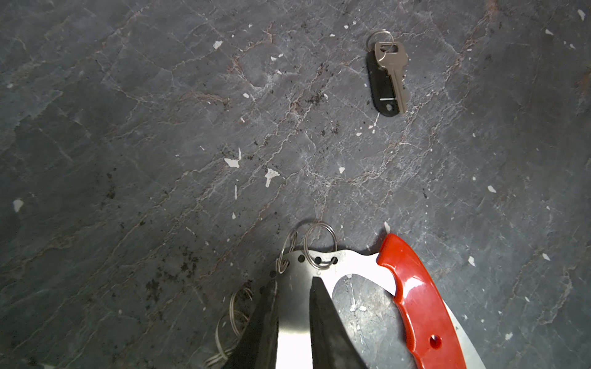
### distance camera the surface at (407, 179)
Reply in plain English.
In this image, the depth of the surface at (407, 179) is roughly 14.0 centimeters.

### Tell me how far into the scene the surface at (190, 74) sits, measured from the camera. Reply in plain English.
The camera sees the surface at (190, 74) at a depth of 13.2 centimeters.

### nearer the camera? the surface at (57, 251) or the surface at (467, 25)
Reply in plain English.
Between the surface at (57, 251) and the surface at (467, 25), the one that comes first in depth is the surface at (57, 251).

### Is it the surface at (449, 24) or the surface at (534, 279) that's farther from the camera? Reply in plain English.
Between the surface at (449, 24) and the surface at (534, 279), the one lying at greater depth is the surface at (449, 24).

### Compute the depth of the surface at (296, 276) in camera coordinates. Reply in plain English.
Relative to the camera, the surface at (296, 276) sits at a depth of 12.0 centimeters.

### Based on this photo, what's the distance between the surface at (57, 251) and the surface at (190, 74)? Reply in plain English.
The distance separating the surface at (57, 251) and the surface at (190, 74) is roughly 11.6 centimeters.

